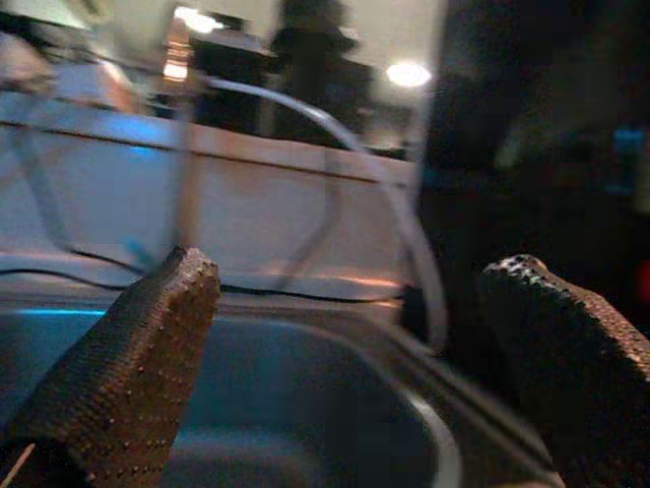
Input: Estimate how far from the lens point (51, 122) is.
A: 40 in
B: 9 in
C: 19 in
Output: C: 19 in
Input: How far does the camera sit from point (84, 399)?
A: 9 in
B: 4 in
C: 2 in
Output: C: 2 in
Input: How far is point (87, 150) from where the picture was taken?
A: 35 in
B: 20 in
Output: B: 20 in
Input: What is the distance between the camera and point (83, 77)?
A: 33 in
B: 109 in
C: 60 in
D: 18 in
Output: D: 18 in
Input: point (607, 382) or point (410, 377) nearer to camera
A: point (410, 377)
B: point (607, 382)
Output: B: point (607, 382)
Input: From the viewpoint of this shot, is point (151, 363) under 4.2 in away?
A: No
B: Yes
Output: B: Yes
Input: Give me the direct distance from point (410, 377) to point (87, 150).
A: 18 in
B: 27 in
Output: A: 18 in
